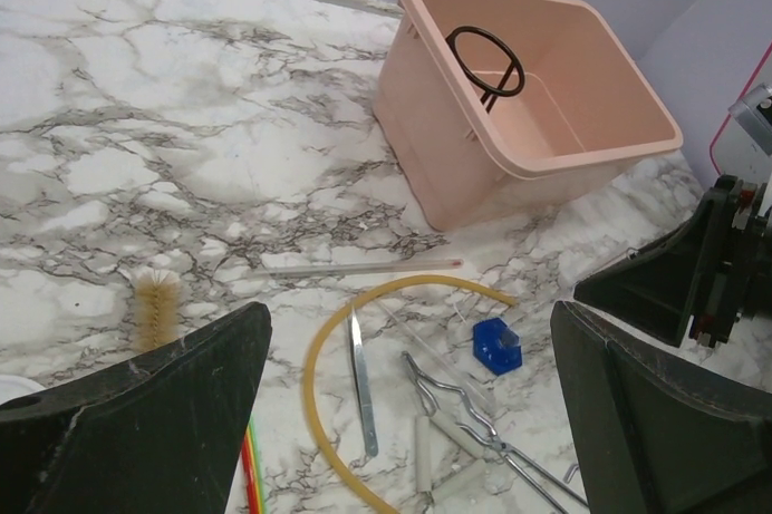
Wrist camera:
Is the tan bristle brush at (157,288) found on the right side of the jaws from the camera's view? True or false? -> false
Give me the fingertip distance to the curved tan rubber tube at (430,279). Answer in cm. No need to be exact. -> about 30 centimetres
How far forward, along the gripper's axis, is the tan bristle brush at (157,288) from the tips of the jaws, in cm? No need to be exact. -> about 11 centimetres
